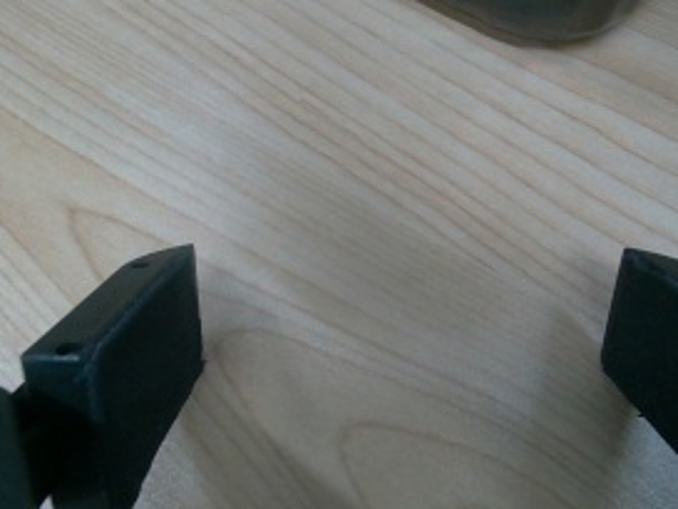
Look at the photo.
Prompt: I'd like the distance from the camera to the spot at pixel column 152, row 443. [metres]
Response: 0.075 metres

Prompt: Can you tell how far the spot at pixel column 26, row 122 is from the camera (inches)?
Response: 5.2 inches

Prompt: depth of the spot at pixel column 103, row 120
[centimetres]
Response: 13.2 centimetres

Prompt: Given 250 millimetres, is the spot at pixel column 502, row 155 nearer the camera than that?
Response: yep

